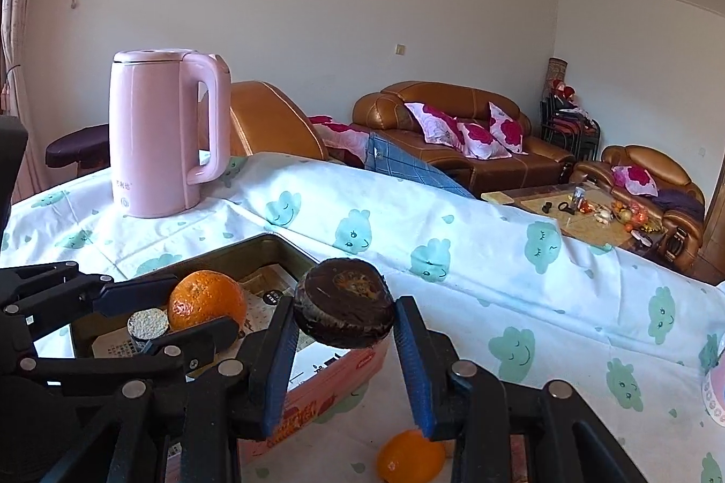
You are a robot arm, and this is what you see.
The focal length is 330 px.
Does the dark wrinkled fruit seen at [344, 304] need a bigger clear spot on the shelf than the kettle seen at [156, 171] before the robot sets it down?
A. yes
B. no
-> B
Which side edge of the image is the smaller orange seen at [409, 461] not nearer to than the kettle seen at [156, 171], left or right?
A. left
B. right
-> A
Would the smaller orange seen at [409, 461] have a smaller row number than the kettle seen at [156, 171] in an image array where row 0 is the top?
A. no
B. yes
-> A
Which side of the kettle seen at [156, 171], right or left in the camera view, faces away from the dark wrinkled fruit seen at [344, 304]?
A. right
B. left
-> B
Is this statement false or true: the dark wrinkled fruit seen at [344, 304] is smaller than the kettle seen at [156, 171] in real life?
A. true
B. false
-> A
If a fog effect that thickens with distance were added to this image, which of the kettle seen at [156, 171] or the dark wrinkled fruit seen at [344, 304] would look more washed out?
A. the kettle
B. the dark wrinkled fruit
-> A
